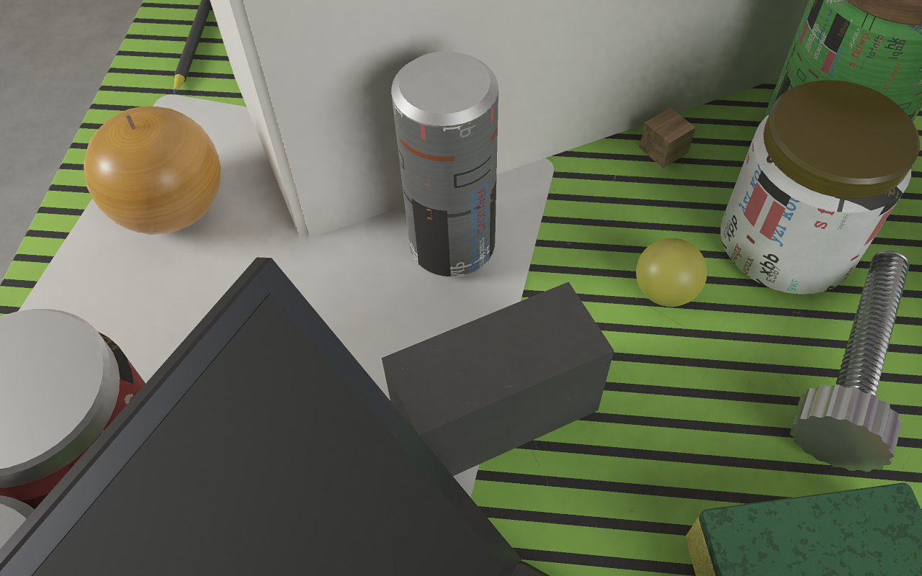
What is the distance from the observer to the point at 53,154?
5.580ft

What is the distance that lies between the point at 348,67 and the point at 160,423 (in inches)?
9.33

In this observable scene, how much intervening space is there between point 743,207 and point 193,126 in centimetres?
32.7

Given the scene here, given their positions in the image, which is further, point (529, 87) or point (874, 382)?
point (529, 87)

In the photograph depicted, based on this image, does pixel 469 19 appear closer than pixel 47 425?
No

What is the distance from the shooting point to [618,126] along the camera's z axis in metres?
0.560

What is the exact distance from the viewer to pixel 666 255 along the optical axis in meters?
0.459

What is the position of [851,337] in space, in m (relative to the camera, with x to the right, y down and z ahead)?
(0.210, 0.027, 0.442)

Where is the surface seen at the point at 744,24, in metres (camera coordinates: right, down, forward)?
(0.183, -0.171, 0.531)

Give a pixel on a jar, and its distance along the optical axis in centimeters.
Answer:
(818, 185), 41.5 centimeters

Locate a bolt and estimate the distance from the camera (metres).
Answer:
(849, 407), 0.395 metres

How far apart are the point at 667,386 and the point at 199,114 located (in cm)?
37.3

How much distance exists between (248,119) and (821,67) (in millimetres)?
373

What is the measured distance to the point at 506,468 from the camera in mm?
432

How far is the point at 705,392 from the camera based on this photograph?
45.4 cm

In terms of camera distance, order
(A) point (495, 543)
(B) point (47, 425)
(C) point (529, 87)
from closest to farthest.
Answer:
(B) point (47, 425) → (A) point (495, 543) → (C) point (529, 87)

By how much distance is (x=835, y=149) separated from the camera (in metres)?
0.418

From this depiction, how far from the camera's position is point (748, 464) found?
1.410 ft

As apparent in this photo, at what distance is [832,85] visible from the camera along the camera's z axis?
44.4 centimetres
